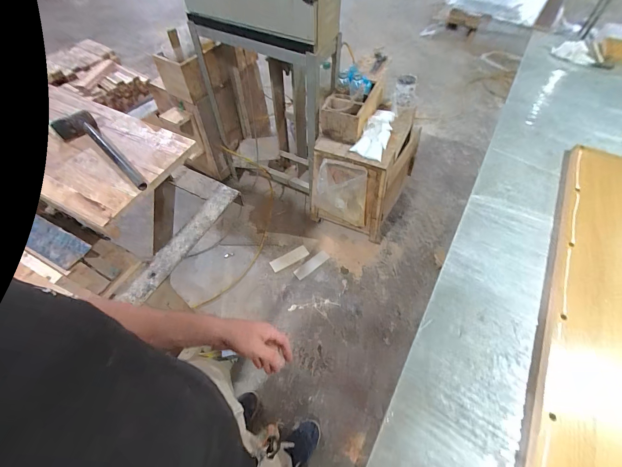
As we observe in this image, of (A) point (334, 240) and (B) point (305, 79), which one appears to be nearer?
(B) point (305, 79)

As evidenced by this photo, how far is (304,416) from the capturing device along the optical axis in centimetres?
120.6

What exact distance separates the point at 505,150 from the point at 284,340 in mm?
844

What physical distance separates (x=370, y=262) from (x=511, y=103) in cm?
89.7

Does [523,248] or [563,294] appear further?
[523,248]

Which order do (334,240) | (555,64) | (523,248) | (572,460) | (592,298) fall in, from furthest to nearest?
(334,240), (555,64), (523,248), (592,298), (572,460)

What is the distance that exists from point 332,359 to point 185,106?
62.26 inches

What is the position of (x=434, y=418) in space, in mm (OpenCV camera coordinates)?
(215, 324, 517)

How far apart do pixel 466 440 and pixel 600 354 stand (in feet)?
1.021

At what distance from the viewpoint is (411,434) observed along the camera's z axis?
1.650 feet

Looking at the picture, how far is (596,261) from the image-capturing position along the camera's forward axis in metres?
0.656

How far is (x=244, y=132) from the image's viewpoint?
6.638 feet

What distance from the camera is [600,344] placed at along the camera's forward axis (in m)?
0.562

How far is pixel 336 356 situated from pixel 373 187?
0.773 m

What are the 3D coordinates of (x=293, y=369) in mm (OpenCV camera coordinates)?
(-77, 602, 1307)

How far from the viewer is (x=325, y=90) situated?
1516 millimetres

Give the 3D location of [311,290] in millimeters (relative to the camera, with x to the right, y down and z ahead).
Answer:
(1, 290, 1516)

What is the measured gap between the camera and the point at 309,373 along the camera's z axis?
1305 mm

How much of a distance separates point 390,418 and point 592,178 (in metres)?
0.810

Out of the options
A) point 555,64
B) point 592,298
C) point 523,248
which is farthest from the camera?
point 555,64

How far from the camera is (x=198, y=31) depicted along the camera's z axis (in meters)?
1.442

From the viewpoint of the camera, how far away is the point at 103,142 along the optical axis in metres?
0.749

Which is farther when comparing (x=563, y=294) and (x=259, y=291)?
(x=259, y=291)
